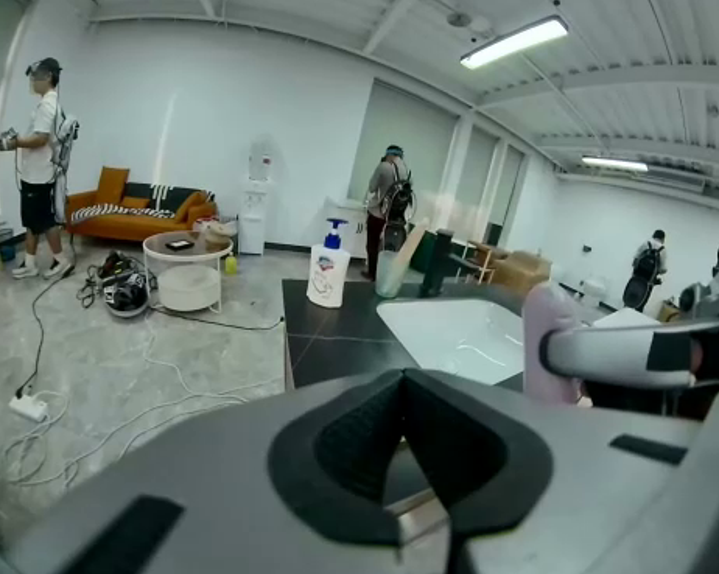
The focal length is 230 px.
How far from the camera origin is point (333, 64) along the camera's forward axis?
2.06m

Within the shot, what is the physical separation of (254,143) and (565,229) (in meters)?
5.73

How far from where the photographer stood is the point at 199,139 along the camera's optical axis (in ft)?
6.75

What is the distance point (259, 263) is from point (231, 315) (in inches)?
37.46

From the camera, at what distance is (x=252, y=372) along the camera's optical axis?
3.717 ft

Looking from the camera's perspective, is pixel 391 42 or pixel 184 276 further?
pixel 391 42

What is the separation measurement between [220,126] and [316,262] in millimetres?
2758

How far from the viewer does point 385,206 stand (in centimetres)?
209.4

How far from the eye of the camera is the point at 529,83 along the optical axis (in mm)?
1704

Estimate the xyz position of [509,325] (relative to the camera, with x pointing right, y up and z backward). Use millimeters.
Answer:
(386, -112, -536)

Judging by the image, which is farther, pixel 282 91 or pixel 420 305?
pixel 282 91

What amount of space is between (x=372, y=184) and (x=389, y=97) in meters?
1.54

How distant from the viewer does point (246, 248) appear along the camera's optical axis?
246.2cm

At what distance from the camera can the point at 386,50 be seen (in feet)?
6.46

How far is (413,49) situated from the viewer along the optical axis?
185.4cm

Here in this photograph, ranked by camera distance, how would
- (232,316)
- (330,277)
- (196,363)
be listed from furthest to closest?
1. (232,316)
2. (196,363)
3. (330,277)

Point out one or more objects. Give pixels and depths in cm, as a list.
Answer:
- soap [536, 315]: 11.3 cm

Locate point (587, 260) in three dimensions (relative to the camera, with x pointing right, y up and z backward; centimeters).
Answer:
(447.1, 38.5, -332.8)
